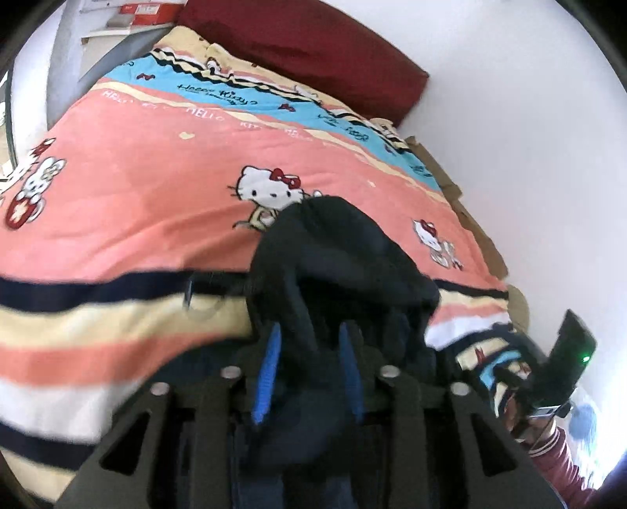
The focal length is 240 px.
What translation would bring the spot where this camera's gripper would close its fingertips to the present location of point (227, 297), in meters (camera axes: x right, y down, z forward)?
(-0.097, 0.005, 0.137)

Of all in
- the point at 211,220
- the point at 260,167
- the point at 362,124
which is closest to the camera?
the point at 211,220

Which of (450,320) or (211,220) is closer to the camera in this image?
(211,220)

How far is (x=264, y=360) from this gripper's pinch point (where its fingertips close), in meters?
0.045

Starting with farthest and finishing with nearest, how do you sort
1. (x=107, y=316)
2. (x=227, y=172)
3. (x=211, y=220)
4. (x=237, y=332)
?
(x=227, y=172) > (x=211, y=220) > (x=237, y=332) > (x=107, y=316)

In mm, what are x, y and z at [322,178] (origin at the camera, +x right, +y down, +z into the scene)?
(29, -205, 558)

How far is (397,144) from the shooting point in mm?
1120

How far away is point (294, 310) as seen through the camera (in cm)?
22.6

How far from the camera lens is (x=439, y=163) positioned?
3.695 ft

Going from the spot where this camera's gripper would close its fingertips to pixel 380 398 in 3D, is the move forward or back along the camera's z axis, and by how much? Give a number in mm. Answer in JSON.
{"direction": "back", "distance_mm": 61}

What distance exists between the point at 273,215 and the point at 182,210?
0.155 m

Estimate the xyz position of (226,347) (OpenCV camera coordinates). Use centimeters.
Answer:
(-8.4, 8.4, 22.0)

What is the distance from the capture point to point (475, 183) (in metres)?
0.949

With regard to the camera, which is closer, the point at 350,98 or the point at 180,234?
the point at 180,234

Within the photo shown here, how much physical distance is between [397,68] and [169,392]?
1.615m

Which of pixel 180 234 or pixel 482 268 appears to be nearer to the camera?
pixel 180 234

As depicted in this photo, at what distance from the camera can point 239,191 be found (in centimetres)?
38.3

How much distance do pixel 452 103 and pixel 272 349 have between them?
1.598 m

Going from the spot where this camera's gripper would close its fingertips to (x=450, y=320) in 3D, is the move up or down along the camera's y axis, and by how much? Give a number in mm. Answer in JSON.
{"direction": "down", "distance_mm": 101}

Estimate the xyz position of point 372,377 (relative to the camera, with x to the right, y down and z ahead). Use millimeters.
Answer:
(22, 41, 78)

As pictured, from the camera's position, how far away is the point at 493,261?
0.827m

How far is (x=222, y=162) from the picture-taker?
15.99 inches

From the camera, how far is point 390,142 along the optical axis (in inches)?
43.79

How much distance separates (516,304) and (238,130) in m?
1.145

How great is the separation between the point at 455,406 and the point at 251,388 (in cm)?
6.8

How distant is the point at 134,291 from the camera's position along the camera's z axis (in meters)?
0.200

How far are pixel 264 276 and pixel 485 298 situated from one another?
0.798 meters
